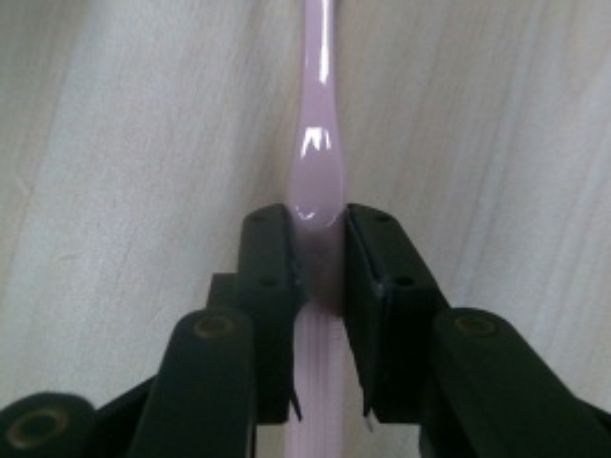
Q: From where this photo was taken, how far away is the surface at <26, 93>? Round it. Reply in plain English.
A: Seen from the camera, the surface at <26, 93> lies at a depth of 11 centimetres.
Q: What is the distance between the camera and the pink toothbrush handle seen at <315, 135>? Round it. Reply in plain English.
A: The photo places the pink toothbrush handle seen at <315, 135> at a depth of 12 centimetres.
Q: How far from the camera would you say the surface at <487, 195> is? Round it. Reply in plain English.
A: From where the picture was taken, the surface at <487, 195> is about 13 centimetres away.
Q: Camera distance of the surface at <31, 304>? Round it. Reply in plain English.
A: The distance from the camera to the surface at <31, 304> is 11 centimetres.
Q: In this picture, how far from the camera is the surface at <420, 89>? Round it. Reply in plain English.
A: Relative to the camera, the surface at <420, 89> sits at a depth of 12 centimetres.
Q: Where along the depth axis is the surface at <65, 283>, counting from the camera? Round it. Reply in plain English.
A: The surface at <65, 283> sits 12 centimetres from the camera.
